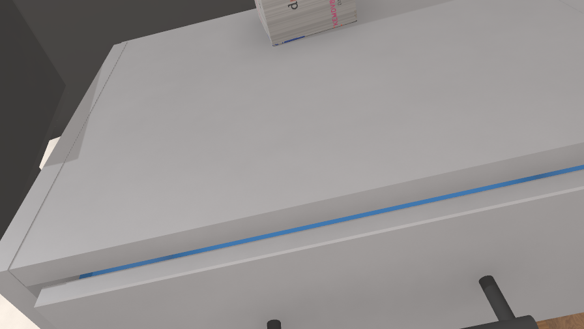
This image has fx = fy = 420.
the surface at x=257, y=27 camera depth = 0.383 m
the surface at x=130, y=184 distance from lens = 0.241 m
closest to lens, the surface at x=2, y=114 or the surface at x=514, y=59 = the surface at x=514, y=59
